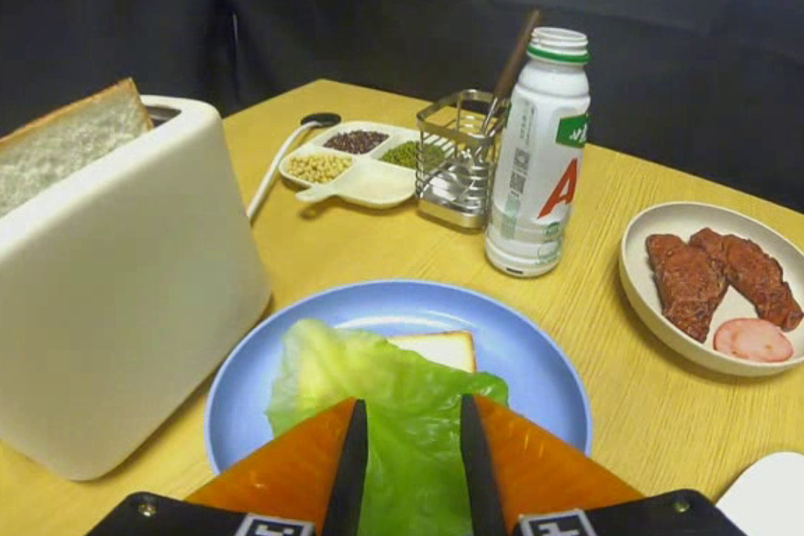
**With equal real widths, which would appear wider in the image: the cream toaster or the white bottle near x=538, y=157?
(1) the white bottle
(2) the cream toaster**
2

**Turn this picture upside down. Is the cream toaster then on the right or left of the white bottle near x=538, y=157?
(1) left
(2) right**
2

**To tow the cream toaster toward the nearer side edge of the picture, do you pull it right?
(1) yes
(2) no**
2

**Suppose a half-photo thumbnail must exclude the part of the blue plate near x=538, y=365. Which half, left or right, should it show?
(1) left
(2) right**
1

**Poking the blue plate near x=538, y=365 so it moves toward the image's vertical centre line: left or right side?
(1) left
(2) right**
2

